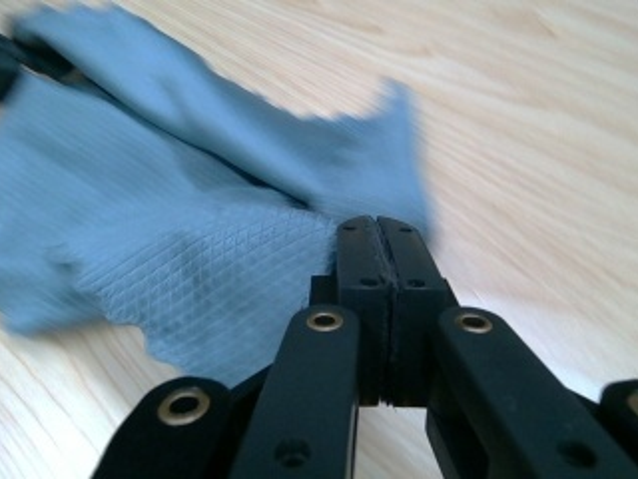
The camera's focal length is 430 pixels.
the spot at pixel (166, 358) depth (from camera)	12.4cm.
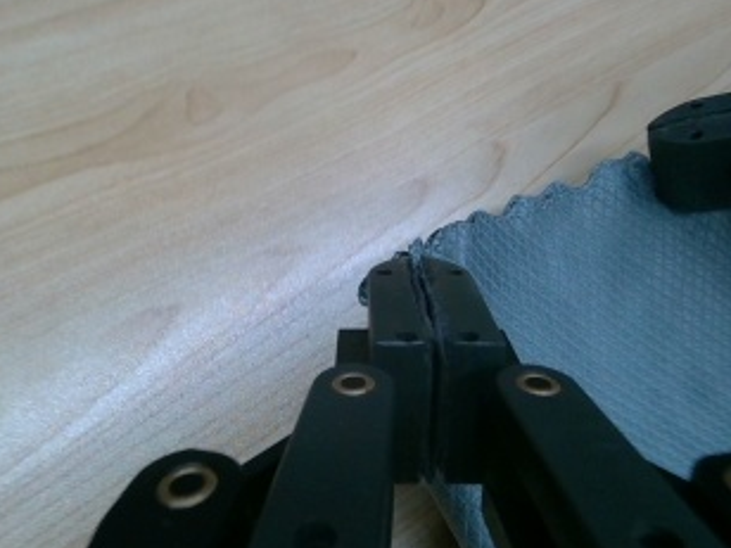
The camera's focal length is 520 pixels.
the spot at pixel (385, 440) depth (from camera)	6.0cm.
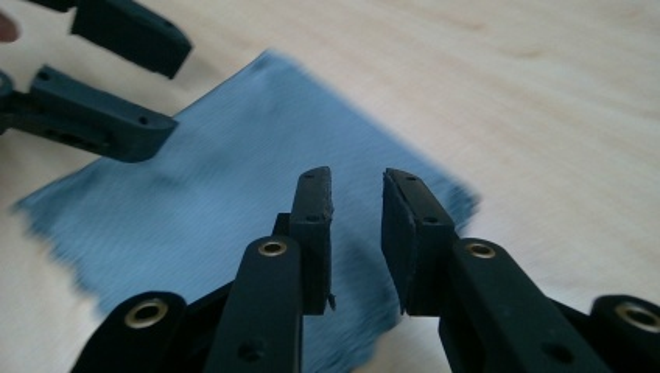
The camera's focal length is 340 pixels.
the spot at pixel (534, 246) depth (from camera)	12.5cm.
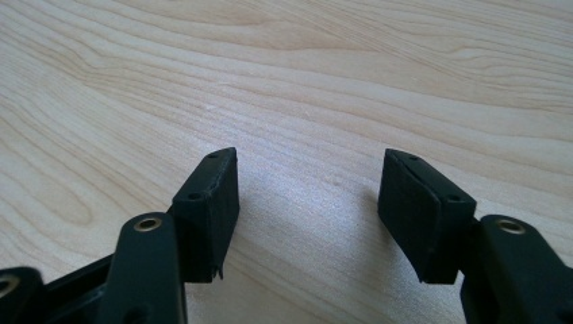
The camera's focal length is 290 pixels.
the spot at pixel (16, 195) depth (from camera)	10.9cm.
